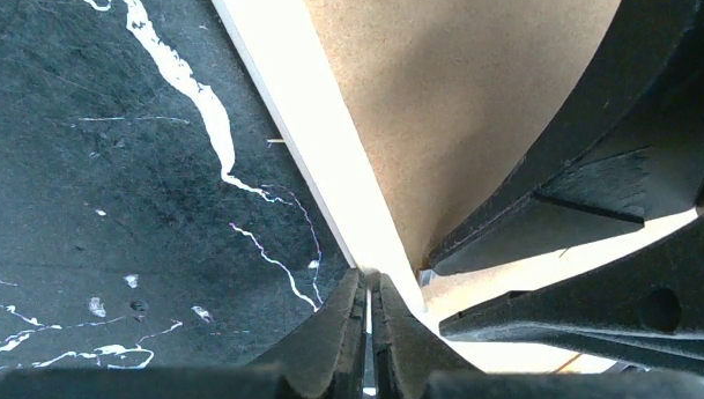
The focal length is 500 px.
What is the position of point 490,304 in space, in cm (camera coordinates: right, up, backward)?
(3.7, -2.8, -13.1)

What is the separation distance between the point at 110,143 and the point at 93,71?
0.056ft

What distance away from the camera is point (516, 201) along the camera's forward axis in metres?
0.124

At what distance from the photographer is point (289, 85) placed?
114mm

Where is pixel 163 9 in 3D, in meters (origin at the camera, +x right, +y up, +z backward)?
(-0.041, 0.041, -0.111)

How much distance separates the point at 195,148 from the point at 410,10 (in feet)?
0.208

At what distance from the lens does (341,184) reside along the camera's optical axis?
13.0cm

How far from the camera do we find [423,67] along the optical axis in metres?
0.133

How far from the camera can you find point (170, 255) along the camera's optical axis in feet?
0.457

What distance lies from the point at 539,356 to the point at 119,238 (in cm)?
19.0

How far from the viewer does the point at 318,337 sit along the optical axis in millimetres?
92

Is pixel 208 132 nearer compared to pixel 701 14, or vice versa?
pixel 701 14

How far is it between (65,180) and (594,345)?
13.9 cm

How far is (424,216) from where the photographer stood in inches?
6.19

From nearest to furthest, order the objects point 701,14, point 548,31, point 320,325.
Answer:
1. point 701,14
2. point 320,325
3. point 548,31

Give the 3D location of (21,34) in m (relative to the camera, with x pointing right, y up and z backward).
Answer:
(-0.066, 0.033, -0.103)

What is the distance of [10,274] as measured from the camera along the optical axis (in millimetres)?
124

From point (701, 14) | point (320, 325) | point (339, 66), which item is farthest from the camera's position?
point (339, 66)

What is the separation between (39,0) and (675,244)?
126 millimetres

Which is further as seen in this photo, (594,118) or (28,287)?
(28,287)

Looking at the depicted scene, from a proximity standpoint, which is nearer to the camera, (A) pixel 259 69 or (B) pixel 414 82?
(A) pixel 259 69

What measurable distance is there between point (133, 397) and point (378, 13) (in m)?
0.107

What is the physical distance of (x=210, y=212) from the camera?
138mm
